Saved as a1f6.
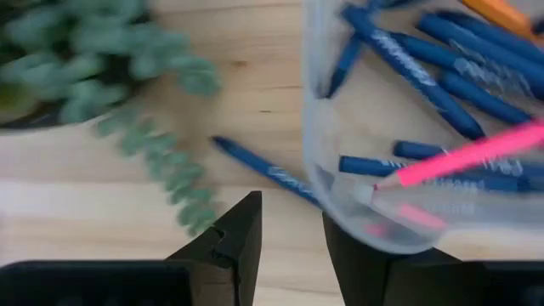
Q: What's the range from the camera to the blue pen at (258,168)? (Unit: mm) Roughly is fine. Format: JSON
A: {"result_mm": 148}
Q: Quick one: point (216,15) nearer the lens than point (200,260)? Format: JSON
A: {"result": false}
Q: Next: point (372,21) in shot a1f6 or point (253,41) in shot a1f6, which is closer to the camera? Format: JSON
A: {"result": "point (372,21) in shot a1f6"}
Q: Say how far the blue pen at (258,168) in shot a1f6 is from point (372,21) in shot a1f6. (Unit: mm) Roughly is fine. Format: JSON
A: {"result_mm": 91}
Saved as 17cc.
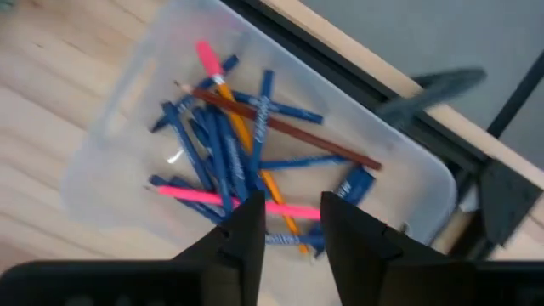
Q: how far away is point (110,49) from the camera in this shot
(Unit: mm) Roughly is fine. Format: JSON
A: {"result_mm": 211}
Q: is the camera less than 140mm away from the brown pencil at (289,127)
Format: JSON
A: {"result": false}
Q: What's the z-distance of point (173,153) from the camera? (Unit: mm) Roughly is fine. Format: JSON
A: {"result_mm": 228}
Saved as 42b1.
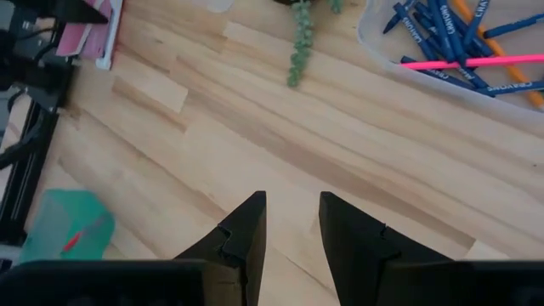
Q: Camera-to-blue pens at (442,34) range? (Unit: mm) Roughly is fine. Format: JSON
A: {"result_mm": 273}
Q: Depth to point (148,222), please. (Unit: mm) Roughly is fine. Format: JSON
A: {"result_mm": 470}
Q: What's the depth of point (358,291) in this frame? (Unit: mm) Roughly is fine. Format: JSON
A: {"result_mm": 73}
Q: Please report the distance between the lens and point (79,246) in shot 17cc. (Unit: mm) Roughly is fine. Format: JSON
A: {"result_mm": 233}
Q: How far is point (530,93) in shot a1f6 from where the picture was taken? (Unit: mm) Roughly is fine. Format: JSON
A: {"result_mm": 125}
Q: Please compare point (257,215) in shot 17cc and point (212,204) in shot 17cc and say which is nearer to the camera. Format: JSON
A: {"result": "point (257,215) in shot 17cc"}
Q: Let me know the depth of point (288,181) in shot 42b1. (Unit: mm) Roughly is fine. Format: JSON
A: {"result_mm": 364}
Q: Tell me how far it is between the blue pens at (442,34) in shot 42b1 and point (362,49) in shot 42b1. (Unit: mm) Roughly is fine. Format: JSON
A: {"result_mm": 83}
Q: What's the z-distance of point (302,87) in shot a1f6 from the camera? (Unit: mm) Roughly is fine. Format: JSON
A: {"result_mm": 147}
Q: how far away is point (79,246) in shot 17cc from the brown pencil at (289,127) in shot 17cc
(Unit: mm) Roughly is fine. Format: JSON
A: {"result_mm": 204}
